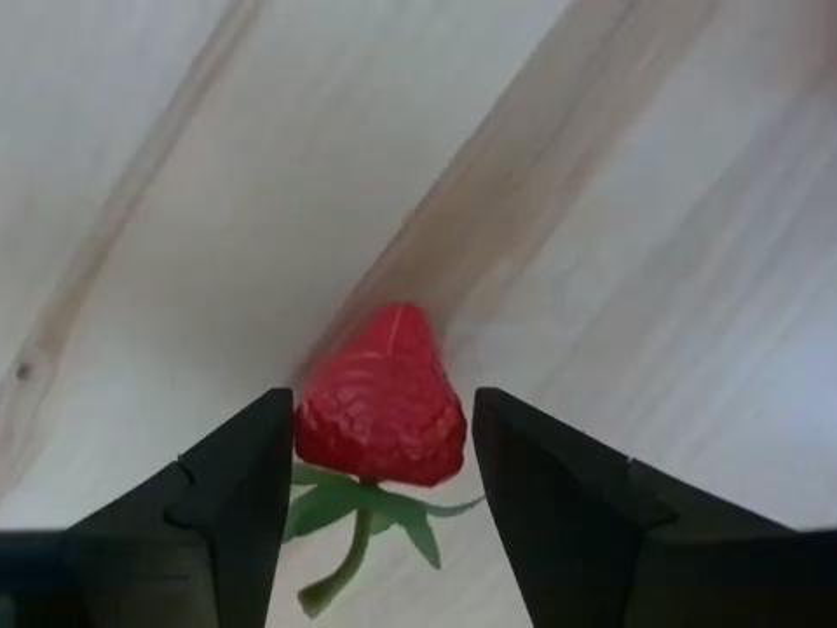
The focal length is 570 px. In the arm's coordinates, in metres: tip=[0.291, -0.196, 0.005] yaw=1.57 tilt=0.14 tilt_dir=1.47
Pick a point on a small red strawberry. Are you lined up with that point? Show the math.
Small red strawberry: at (382, 416)
Going straight down, the gripper lands at: (387, 417)
Offset right in the image ~ -0.004 m
Offset up in the image ~ 0.009 m
Image right, in the arm's axes = (cos(yaw), sin(yaw)) = (cos(1.57), sin(1.57)) = (0.001, 1.000)
Image up, in the arm's axes = (-sin(yaw), cos(yaw)) = (-1.000, 0.001)
Move = offset right * image right + offset up * image up = -0.004 * (0.001, 1.000) + 0.009 * (-1.000, 0.001) = (-0.009, -0.004) m
Target = tip + move = (0.291, -0.196) + (-0.009, -0.004) = (0.282, -0.200) m
Length of the move = sqrt((-0.009)**2 + (-0.004)**2) = 0.010 m
Lined up (within 0.02 m)? 0.010 < 0.02, so yes
